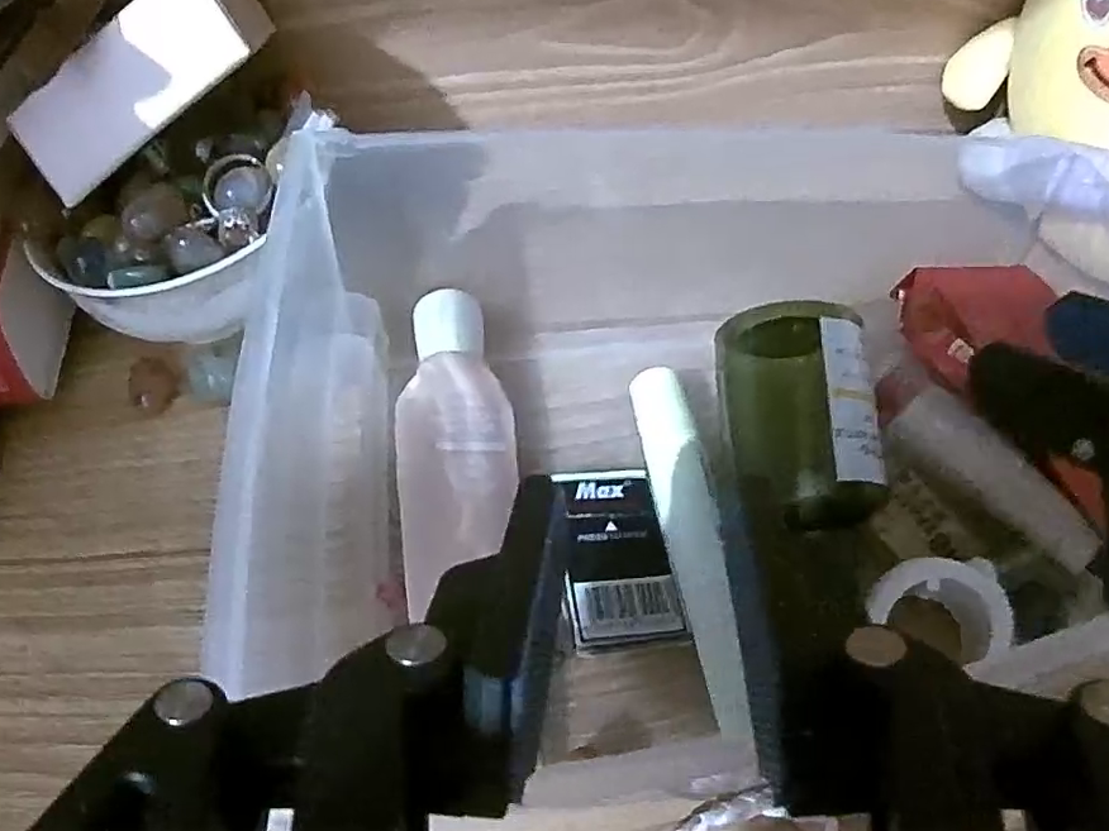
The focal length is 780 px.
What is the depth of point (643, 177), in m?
0.216
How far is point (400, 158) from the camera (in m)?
0.195
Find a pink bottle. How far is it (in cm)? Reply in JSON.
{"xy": [456, 424], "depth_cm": 20.1}
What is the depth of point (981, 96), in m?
0.337
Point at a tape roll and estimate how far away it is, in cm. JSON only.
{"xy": [969, 590], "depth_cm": 16.3}
